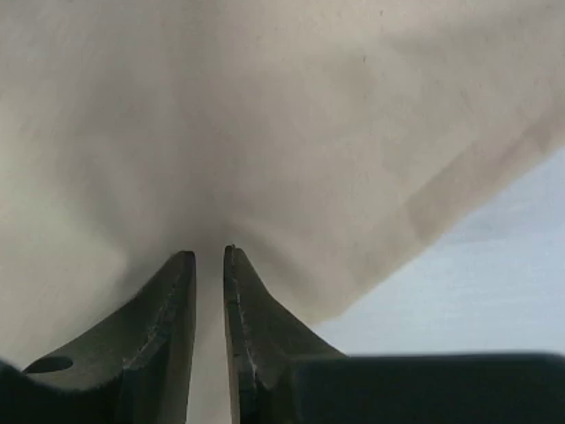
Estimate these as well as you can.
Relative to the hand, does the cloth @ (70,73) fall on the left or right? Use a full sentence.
Aligning the TCP with the cloth requires a shift to the left.
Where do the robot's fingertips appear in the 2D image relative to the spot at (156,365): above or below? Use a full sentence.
In the 2D image, the robot's fingertips are above the spot at (156,365).
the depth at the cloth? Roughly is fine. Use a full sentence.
Relative to the camera, the cloth sits at a depth of 6 inches.
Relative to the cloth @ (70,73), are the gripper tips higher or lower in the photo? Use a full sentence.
The gripper tips are lower in the photo.
